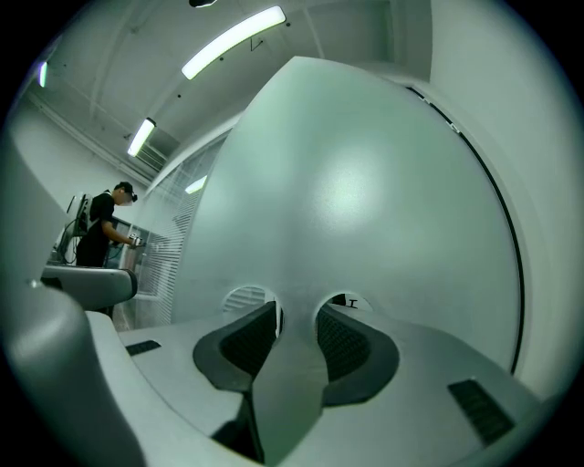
Query: i need the depth for the spot at (193, 151)
Result: 1.32 m
